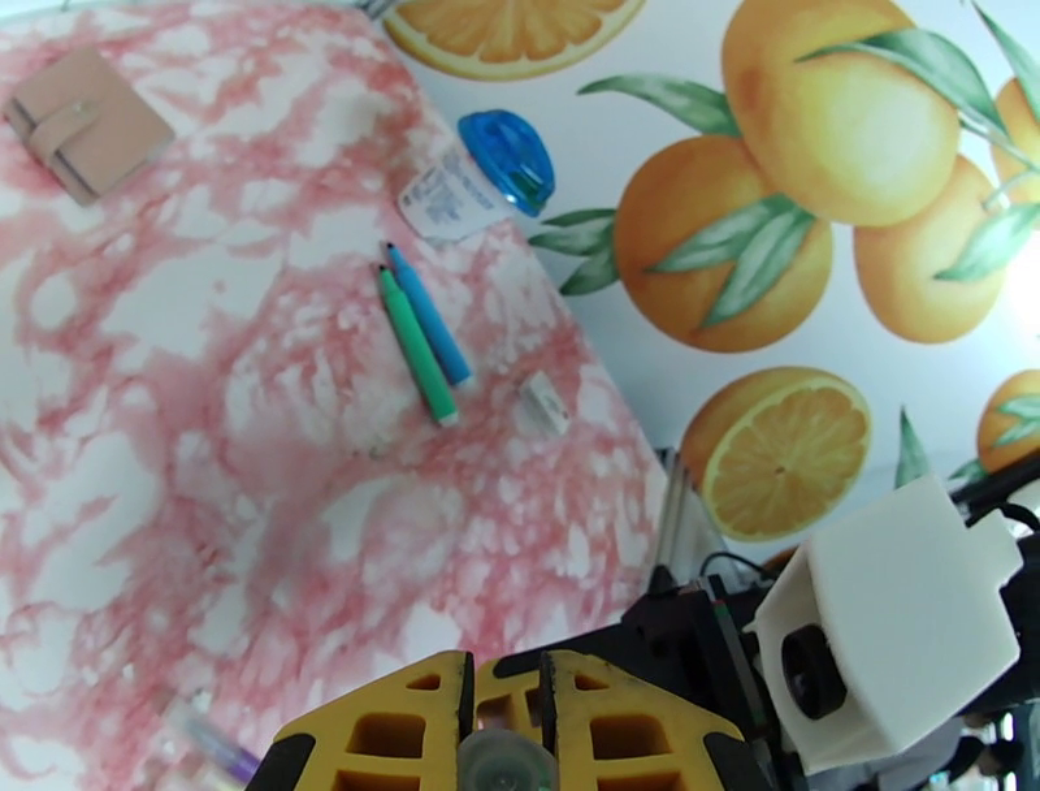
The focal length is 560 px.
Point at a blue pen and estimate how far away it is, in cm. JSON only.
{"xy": [446, 350], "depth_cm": 39.6}
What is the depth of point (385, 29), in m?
0.567
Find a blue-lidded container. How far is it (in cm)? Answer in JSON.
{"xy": [495, 174], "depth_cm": 37.4}
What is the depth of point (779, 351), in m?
0.618
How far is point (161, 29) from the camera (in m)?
0.266
